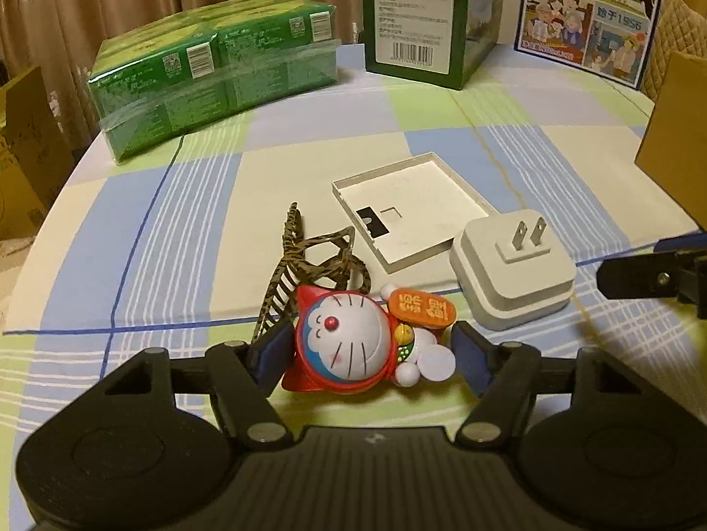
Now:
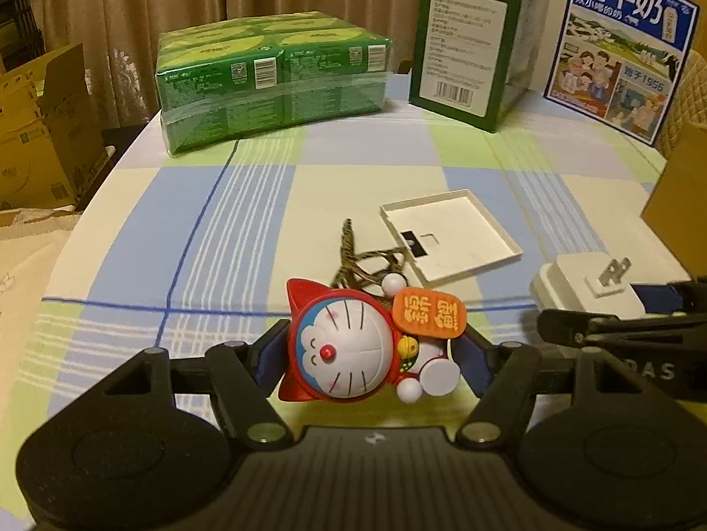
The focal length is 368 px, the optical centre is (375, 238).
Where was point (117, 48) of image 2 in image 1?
[79, 65]
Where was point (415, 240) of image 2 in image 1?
[374, 217]
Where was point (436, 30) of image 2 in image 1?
out of view
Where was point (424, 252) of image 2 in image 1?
[385, 230]
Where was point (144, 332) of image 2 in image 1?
[91, 357]
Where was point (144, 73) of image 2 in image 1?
hidden
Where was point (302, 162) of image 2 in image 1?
[248, 148]
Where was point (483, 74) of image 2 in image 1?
[441, 28]
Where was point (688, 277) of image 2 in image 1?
[694, 225]
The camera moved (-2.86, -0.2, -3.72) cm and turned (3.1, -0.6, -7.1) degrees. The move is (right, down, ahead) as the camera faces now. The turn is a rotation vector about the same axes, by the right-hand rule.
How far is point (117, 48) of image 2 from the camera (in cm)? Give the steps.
Same point in image 1: (79, 65)
Lens distortion: too large to triangulate
Depth ≈ 106.1 cm
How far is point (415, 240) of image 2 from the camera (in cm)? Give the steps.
Same point in image 1: (374, 217)
Lens distortion: small
Without the rotation = (374, 217) rotated by (-3.1, 0.6, 7.1) degrees = (379, 237)
Disparity in x = 379 - 415 = -36 px
Pixels from centre = 379 - 375 = 4 px
Depth = (focal length × move right - pixels from centre × move ahead) / disparity = (368 × (-2.86) - 4 × (-3.72)) / (-36) = (-1052.48 - (-14.88)) / (-36) = -1037.6 / (-36) = 28.8 cm
